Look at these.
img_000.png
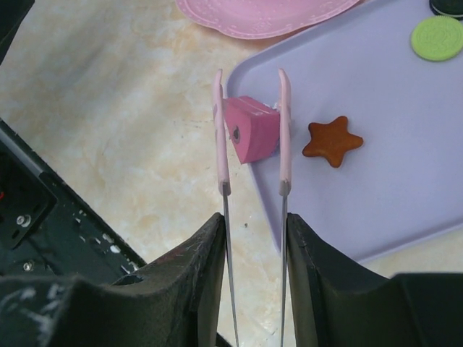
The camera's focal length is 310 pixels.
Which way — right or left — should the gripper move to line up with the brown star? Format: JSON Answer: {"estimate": "right"}
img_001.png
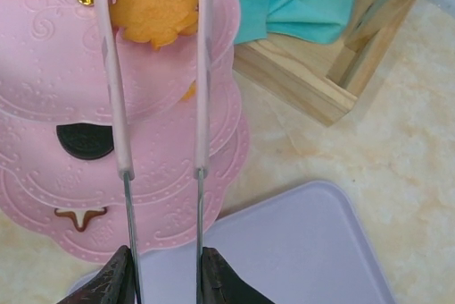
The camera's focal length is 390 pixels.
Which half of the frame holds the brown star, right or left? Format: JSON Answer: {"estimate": "left"}
